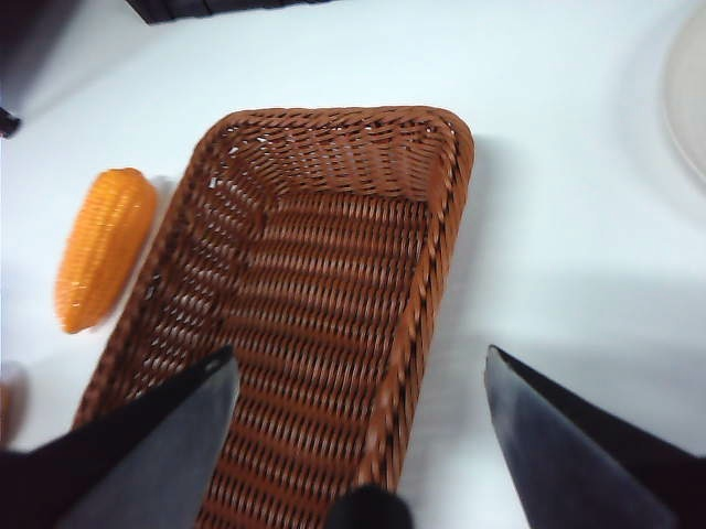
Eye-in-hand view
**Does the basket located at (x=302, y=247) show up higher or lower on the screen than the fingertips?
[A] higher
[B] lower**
A

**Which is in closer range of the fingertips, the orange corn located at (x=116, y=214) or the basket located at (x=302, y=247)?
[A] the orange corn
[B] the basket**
B

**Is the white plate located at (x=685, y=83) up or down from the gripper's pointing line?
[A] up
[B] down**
A

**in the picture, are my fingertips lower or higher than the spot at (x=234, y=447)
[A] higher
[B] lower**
A

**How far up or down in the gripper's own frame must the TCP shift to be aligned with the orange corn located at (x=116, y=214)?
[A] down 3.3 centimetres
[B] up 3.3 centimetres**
A

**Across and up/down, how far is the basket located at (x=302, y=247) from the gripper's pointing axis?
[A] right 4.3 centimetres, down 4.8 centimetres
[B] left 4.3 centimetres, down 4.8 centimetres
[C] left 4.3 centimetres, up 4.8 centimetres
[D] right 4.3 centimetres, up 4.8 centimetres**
B

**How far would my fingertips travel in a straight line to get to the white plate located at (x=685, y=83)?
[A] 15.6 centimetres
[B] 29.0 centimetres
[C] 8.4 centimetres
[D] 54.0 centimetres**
B

